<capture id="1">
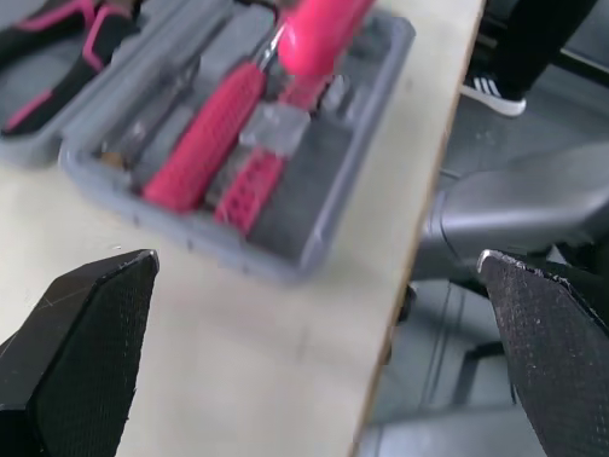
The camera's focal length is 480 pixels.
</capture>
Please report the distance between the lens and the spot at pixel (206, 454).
Approximately 16.6 cm

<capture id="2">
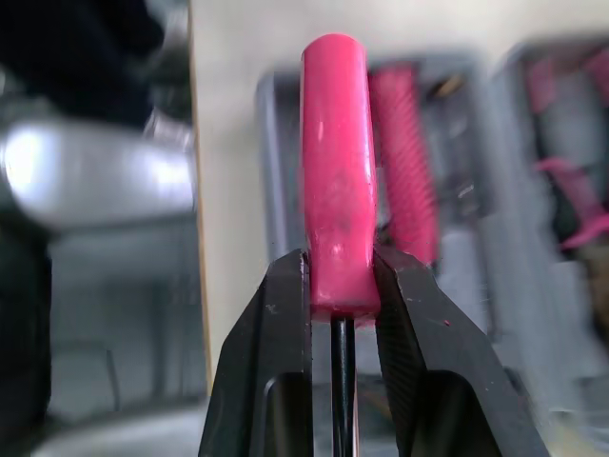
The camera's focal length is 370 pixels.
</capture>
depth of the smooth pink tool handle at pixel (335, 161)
Approximately 9.2 cm

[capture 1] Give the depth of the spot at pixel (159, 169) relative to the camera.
Approximately 20.8 cm

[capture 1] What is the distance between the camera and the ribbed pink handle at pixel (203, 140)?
Approximately 21.8 cm

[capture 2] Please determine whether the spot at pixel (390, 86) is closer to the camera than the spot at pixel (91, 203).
Yes

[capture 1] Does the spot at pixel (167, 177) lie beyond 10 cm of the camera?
Yes

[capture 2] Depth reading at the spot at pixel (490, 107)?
Approximately 18.7 cm

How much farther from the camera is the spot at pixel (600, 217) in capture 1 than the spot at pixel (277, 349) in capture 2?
31.3 cm

